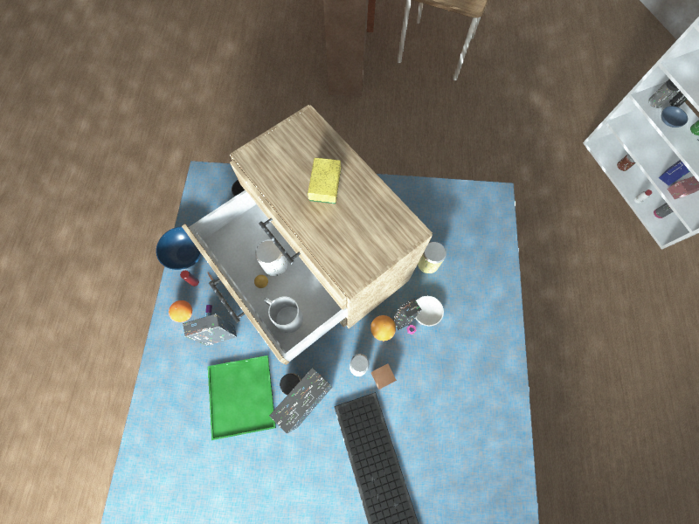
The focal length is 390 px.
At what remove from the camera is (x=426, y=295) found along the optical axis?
127.6cm

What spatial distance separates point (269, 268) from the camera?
3.552 ft

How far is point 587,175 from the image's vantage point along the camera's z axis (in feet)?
7.442

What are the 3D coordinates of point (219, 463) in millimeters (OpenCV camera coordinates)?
(-369, 572, 1107)

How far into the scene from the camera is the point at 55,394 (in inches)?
72.70

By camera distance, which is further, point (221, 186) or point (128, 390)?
point (128, 390)

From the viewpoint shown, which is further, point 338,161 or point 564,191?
point 564,191

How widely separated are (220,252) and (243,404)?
45.9 cm

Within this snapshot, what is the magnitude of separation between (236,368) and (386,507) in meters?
0.579

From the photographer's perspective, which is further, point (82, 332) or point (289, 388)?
point (82, 332)

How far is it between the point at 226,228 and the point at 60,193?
163.1 cm

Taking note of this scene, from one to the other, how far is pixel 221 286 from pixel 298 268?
11.83 inches

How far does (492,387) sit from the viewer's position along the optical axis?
118.1 cm

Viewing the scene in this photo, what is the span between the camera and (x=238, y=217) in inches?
47.94

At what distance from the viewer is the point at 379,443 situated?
43.78 inches

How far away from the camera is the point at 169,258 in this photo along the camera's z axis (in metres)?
1.295

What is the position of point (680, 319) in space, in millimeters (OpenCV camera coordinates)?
(1688, 292, 1988)
